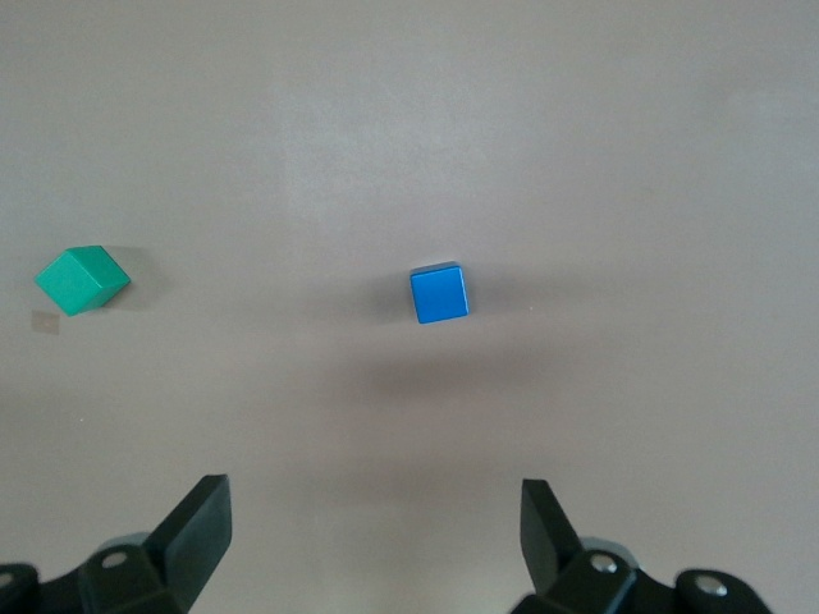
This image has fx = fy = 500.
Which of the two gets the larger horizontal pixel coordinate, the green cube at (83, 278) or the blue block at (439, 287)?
the blue block
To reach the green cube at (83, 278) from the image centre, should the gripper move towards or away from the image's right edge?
away from
